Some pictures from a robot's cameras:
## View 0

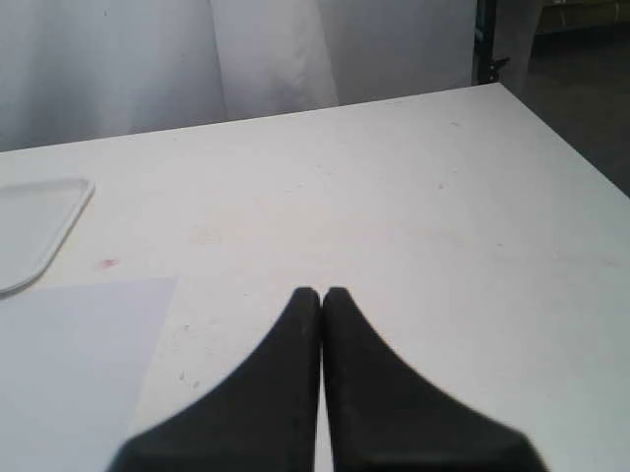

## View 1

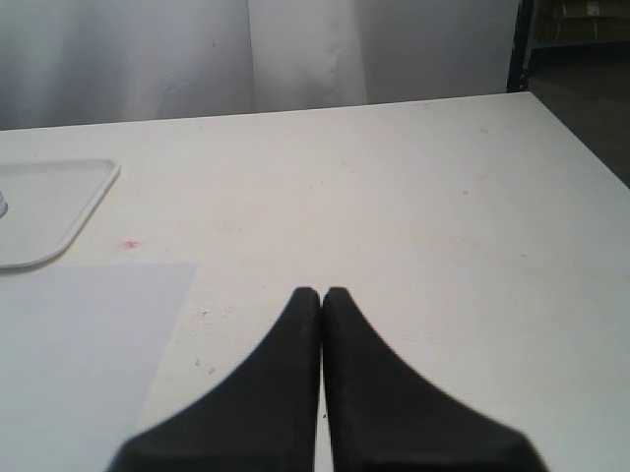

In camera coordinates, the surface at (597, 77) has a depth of 2552 millimetres.
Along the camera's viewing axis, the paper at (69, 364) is 332 millimetres out.
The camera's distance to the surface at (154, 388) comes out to 312 millimetres.
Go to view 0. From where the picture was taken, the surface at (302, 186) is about 508 millimetres away.
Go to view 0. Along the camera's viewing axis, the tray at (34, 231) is 486 millimetres out.
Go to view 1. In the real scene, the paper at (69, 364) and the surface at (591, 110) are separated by 2437 millimetres, point to point.
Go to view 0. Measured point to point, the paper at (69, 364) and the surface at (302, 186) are 266 millimetres apart.
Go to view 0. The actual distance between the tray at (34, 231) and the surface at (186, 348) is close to 248 millimetres.
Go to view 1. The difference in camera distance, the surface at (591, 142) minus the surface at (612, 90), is -426 millimetres.
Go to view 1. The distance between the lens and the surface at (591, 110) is 2225 millimetres.
